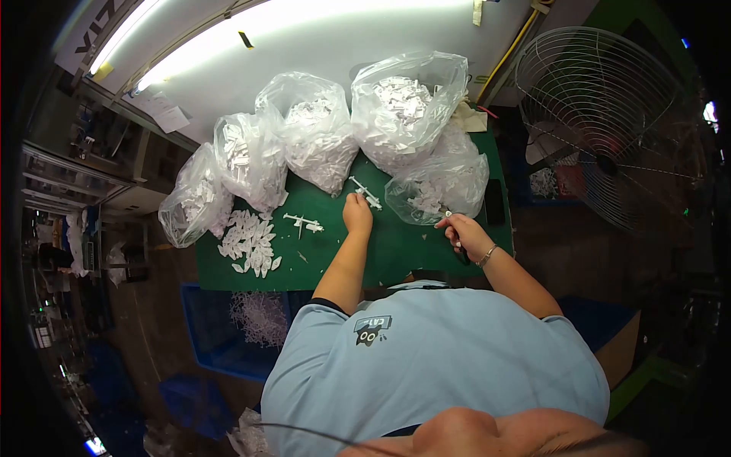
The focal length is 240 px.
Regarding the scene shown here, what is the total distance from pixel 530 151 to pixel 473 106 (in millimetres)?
784

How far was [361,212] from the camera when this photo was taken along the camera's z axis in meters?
0.57

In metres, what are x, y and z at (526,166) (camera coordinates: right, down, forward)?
(0.960, -0.355, 1.206)

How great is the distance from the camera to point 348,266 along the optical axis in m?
0.48

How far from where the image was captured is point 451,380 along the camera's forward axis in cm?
18.9

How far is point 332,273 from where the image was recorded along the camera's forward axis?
1.546 feet

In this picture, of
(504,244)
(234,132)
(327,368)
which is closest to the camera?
(327,368)

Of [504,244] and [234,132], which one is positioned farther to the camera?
[504,244]

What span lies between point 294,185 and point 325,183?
0.436ft

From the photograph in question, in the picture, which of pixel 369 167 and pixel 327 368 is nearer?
pixel 327 368

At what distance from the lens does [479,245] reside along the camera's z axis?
0.42 metres

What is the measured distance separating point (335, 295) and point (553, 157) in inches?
38.42

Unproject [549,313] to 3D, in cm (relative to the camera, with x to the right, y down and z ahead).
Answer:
(33.2, 16.9, 32.4)

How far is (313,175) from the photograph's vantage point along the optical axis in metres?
0.68

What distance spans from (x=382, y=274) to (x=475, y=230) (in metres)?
0.35

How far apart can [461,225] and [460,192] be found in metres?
0.20

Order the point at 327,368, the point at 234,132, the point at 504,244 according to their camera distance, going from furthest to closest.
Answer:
1. the point at 504,244
2. the point at 234,132
3. the point at 327,368

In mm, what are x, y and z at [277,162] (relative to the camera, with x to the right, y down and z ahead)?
(-285, -183, 640)

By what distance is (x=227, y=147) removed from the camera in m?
0.58

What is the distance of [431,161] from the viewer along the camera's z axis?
1.899 ft

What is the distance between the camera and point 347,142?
0.65m

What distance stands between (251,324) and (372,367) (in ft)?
5.13
